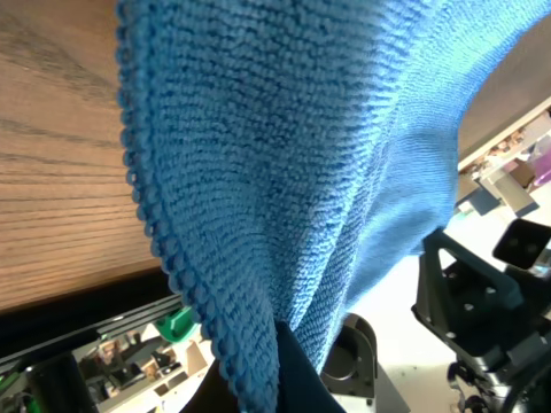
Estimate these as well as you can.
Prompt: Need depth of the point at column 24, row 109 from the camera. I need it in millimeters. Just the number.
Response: 81

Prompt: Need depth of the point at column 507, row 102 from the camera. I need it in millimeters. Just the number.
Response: 586

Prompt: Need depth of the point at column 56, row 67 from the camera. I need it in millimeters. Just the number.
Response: 78

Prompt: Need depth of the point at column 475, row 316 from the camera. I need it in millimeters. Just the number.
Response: 293

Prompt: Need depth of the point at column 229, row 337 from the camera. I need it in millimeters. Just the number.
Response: 68

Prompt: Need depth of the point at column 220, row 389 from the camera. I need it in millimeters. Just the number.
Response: 61

